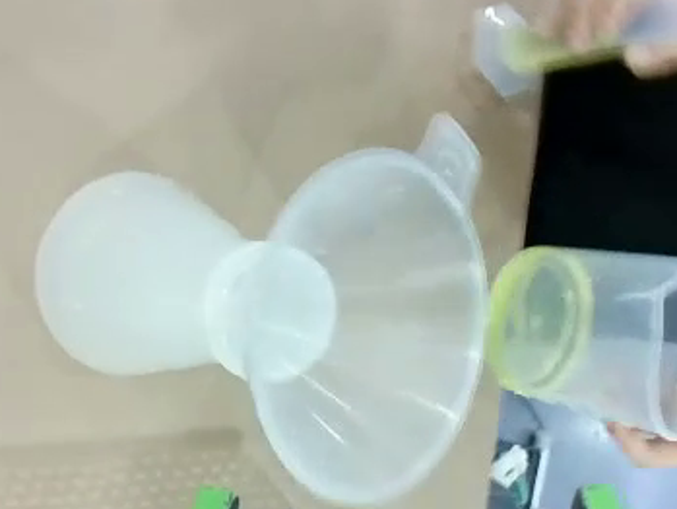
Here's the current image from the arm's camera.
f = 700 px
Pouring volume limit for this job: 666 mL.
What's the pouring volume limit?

666 mL

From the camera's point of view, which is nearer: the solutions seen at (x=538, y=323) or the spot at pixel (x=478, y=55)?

solutions seen at (x=538, y=323)

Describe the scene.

A large translucent funnel and a cloudy white rounded container sit over a tan surface. At the right, hands hold clear containers with something yellow-green in them. Green tips, probably the gripper's, show at the bottom edge.

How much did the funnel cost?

The photo can't show what the funnel cost.

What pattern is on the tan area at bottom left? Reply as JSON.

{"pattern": "rows of small dots"}

